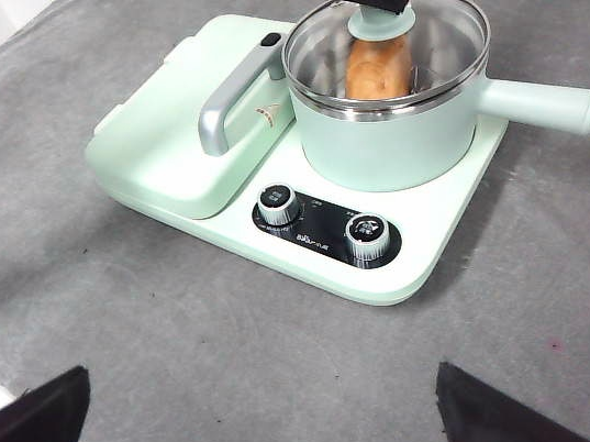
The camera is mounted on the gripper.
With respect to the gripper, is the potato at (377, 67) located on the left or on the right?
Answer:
Right.
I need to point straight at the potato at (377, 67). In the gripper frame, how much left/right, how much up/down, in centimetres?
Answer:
Right 8.9 centimetres; up 7.3 centimetres.
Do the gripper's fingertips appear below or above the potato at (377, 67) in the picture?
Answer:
Below.
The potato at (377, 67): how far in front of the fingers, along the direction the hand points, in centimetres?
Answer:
31.0 centimetres.
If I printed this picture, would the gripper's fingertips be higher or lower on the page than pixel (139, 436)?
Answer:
Higher.
